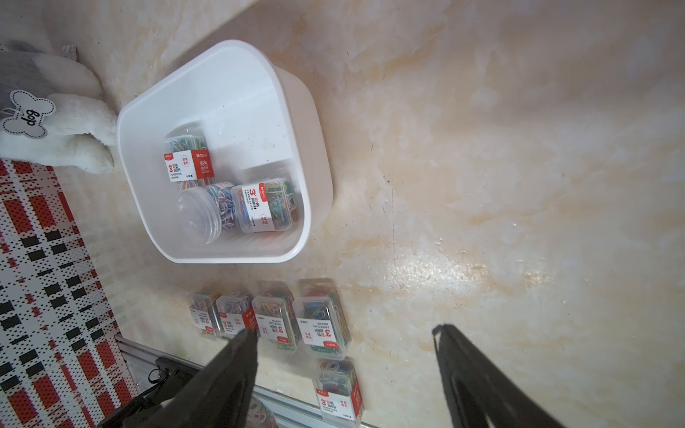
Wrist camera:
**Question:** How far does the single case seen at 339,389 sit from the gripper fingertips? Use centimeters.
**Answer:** 23.5

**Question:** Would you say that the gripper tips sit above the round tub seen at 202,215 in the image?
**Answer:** no

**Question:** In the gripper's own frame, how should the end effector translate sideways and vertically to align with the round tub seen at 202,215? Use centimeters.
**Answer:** left 15.3, then down 2.9

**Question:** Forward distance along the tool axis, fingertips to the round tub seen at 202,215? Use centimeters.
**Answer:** 16.3

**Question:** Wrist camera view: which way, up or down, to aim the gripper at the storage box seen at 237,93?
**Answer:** up

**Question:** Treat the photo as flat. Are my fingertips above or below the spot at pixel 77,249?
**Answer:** below

